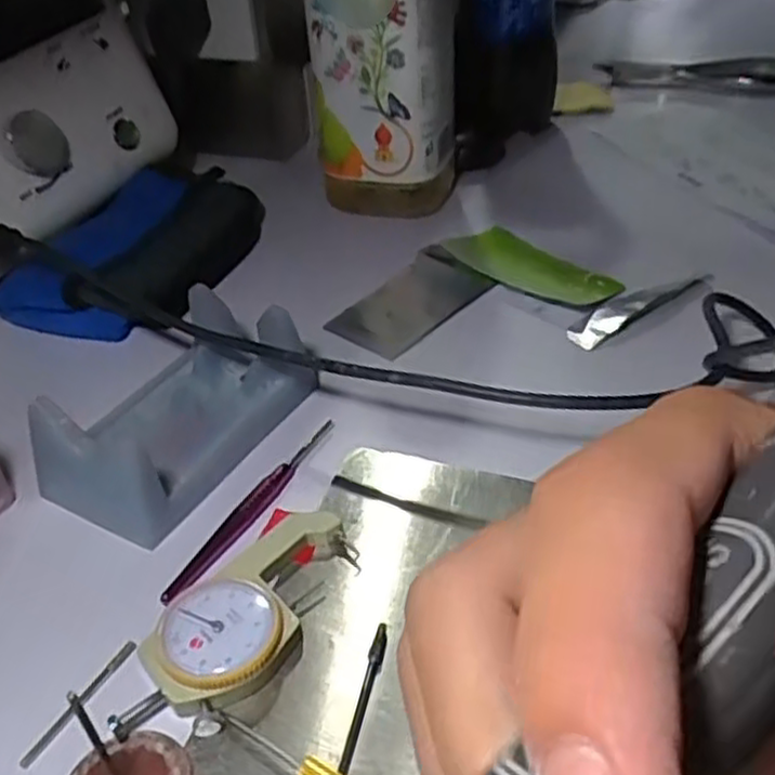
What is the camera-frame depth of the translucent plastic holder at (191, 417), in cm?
32.1
